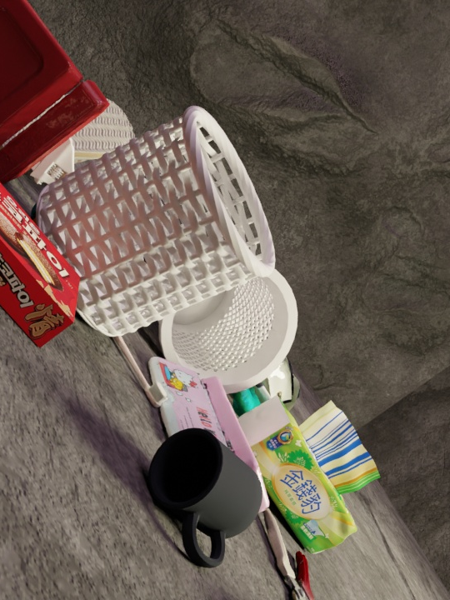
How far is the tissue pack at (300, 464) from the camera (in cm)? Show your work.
Endpoints: (249, 388), (340, 544)
True span ≈ 24.5 cm
Span in the image = √((340 - 249)² + (544 - 388)²) = 181 px
Focal length ≈ 760 px
Depth = focal length · true span / span in the image = 760 · 24.5 / 181 = 102.9 cm
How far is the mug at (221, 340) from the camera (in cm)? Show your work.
Endpoints: (226, 313), (225, 369)
True span ≈ 9.8 cm
Span in the image = √((226 - 225)² + (369 - 313)²) = 56 px
Depth = focal length · true span / span in the image = 760 · 9.8 / 56 = 133.0 cm
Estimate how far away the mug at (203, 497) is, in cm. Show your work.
Endpoints: (158, 447), (247, 528)
True span ≈ 10.2 cm
Span in the image = √((247 - 158)² + (528 - 447)²) = 120 px
Depth = focal length · true span / span in the image = 760 · 10.2 / 120 = 64.6 cm
